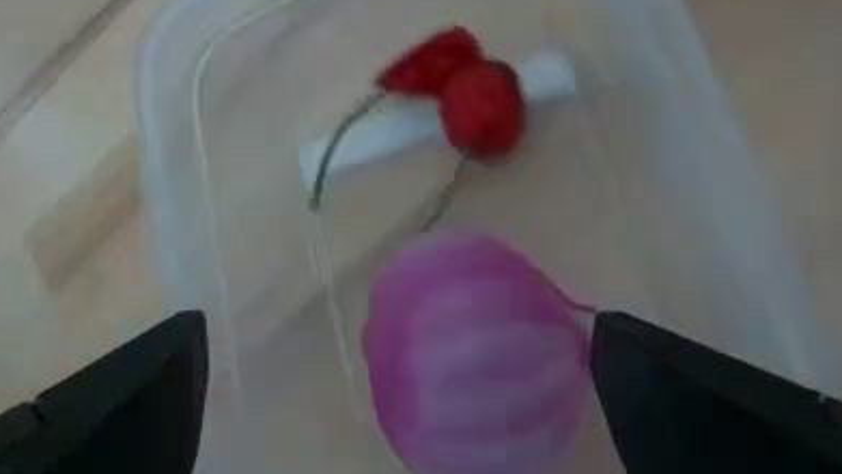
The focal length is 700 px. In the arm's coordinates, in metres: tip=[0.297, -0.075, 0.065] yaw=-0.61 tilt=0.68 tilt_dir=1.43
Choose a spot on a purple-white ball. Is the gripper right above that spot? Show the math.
Purple-white ball: pixel (476, 367)
Where the gripper would land: (442, 362)
Error right in the picture ≈ 0.006 m
Error up in the picture ≈ -0.001 m
Picture right, in the arm's axes = (cos(yaw), sin(yaw)) = (cos(-0.61), sin(-0.61)) = (0.820, -0.573)
Picture up, in the arm's axes = (-sin(yaw), cos(yaw)) = (0.573, 0.820)
Move = error right * picture right + error up * picture up = 0.006 * (0.820, -0.573) + (-0.001) * (0.573, 0.820) = (0.004, -0.004) m
Target = tip + move = (0.297, -0.075) + (0.004, -0.004) = (0.301, -0.079) m
Distance to move = sqrt(0.004^2 + (-0.004)^2) = 0.006 m
Lined up (within 0.02 m)? 0.006 < 0.02, so yes
